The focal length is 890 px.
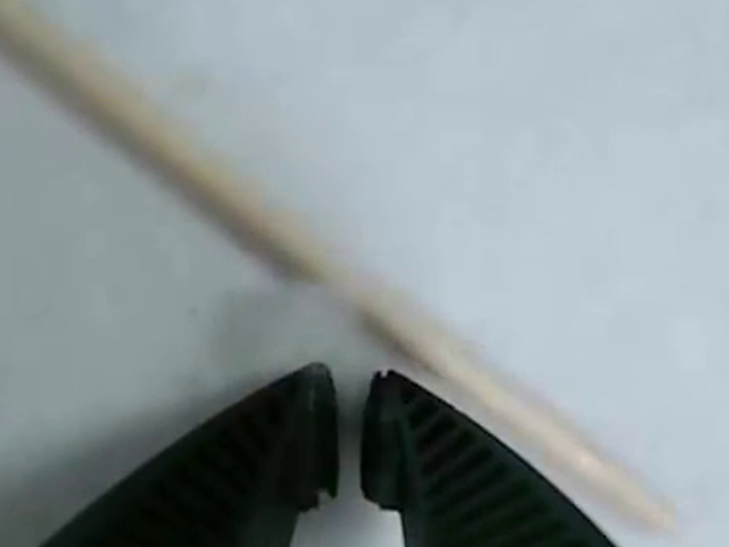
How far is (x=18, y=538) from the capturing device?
139 millimetres

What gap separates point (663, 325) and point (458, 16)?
6.7cm

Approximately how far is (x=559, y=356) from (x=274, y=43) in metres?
0.074

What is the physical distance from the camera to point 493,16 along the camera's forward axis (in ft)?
0.518

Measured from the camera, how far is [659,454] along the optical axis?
6.46 inches

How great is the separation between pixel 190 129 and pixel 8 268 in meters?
0.036

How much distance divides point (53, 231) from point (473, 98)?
0.246 feet

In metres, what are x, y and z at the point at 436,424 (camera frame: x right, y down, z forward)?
(0.009, 0.020, 0.117)

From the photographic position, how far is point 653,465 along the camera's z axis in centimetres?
16.4

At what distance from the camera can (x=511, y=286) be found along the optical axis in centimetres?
15.8

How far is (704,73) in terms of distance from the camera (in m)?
0.166

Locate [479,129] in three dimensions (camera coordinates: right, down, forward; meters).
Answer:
(0.020, -0.026, 0.157)

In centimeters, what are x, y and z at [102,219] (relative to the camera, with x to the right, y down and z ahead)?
(-4.2, -0.9, 14.2)

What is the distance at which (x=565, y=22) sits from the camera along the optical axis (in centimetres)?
16.1

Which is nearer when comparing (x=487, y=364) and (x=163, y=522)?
(x=163, y=522)

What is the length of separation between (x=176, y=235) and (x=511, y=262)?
5.9 cm

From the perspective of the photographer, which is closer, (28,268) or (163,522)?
(163,522)

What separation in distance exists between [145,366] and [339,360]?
32mm

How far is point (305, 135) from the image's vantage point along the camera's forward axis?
0.492ft

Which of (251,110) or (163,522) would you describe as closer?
(163,522)

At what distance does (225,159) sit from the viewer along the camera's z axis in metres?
0.147
